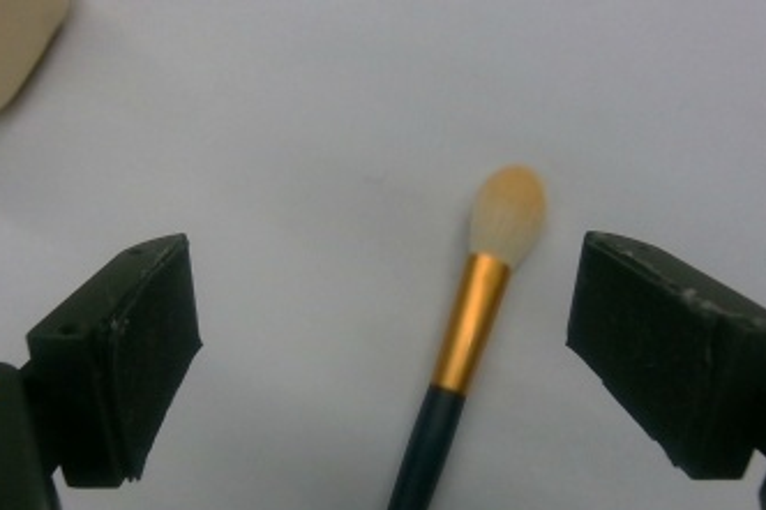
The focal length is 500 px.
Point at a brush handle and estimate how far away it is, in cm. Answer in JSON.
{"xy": [439, 418], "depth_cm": 15.5}
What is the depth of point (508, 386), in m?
0.162
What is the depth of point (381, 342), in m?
0.172
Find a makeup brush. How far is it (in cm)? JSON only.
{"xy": [508, 204], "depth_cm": 16.5}
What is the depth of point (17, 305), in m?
0.197
